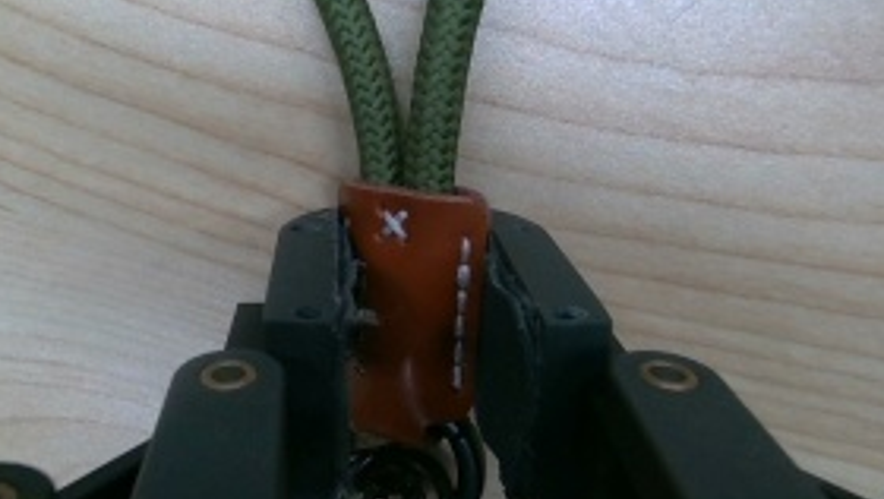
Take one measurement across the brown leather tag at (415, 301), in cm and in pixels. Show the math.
Real span ≈ 3.2 cm
Edges: (415, 194), (415, 443)
Span in the image = 443 − 194 = 249 px
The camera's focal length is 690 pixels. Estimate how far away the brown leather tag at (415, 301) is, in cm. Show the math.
Distance from the camera = focal length × real span ÷ span in the image = 690 × 3.2 ÷ 249 = 8.9 cm
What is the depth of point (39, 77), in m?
0.106
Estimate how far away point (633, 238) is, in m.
0.108
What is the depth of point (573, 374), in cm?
7.3
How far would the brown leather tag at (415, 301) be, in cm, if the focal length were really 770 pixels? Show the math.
Distance from the camera = focal length × real span ÷ span in the image = 770 × 3.2 ÷ 249 = 9.9 cm
